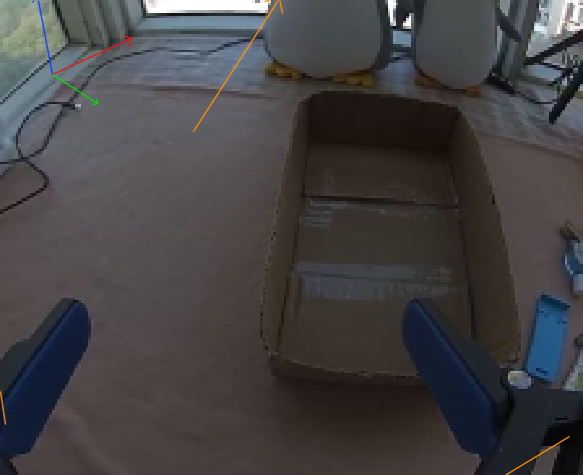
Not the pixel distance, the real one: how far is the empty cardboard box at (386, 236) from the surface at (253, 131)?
0.194 metres.
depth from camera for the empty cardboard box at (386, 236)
0.319 metres.
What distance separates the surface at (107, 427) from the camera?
0.226 metres.
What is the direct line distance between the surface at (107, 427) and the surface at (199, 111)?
0.366 metres.
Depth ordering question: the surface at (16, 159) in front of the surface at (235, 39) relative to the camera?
Yes.
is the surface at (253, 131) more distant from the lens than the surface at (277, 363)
Yes.
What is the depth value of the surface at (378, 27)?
0.414 metres.
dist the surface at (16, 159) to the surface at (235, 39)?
0.395 metres.
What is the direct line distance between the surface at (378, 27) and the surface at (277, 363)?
0.412 metres.
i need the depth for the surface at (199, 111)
0.433 metres.
